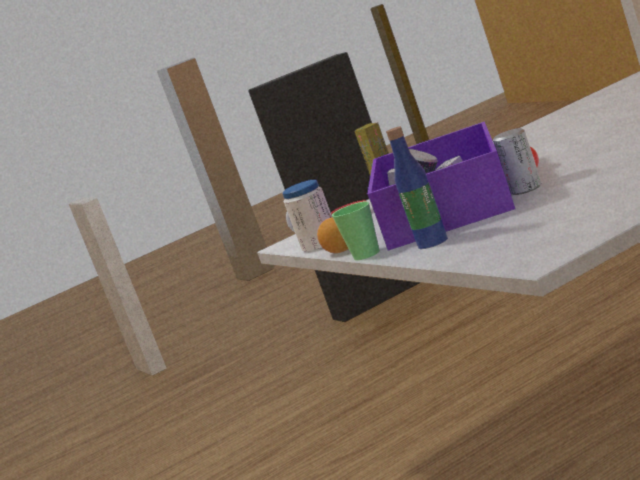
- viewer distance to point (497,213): 2.24 m.
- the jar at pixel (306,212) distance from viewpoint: 2.46 m.
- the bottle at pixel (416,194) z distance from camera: 2.16 m.
